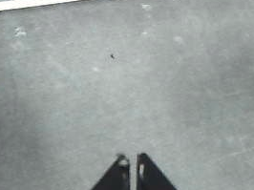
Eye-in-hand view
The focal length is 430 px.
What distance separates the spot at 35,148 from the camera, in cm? 32.1 cm
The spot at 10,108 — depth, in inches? 12.9 in
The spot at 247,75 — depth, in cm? 41.5 cm
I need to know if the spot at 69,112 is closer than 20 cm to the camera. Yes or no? no
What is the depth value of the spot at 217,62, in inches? 16.1 in
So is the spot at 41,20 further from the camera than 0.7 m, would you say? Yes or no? no
